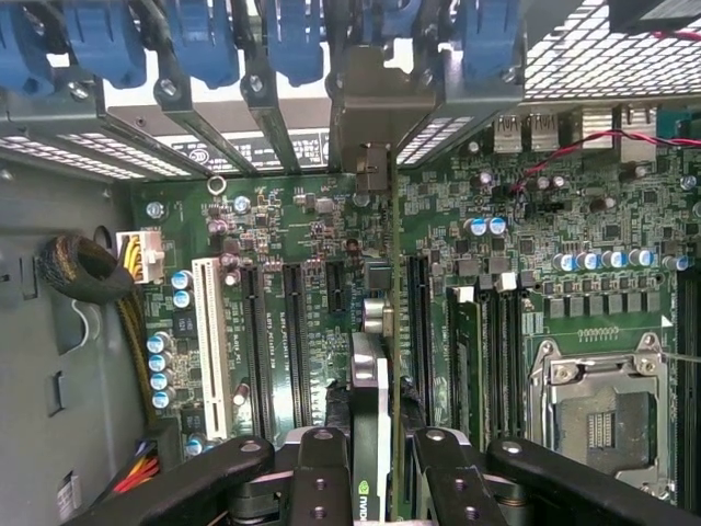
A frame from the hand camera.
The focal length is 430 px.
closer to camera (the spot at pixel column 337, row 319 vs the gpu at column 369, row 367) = the gpu at column 369, row 367
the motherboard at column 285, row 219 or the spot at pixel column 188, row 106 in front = the spot at pixel column 188, row 106
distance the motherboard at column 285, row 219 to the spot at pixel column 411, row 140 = 8.7 cm
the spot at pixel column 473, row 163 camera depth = 21.6 cm
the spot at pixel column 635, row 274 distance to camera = 22.5 cm
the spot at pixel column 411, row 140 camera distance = 14.8 cm
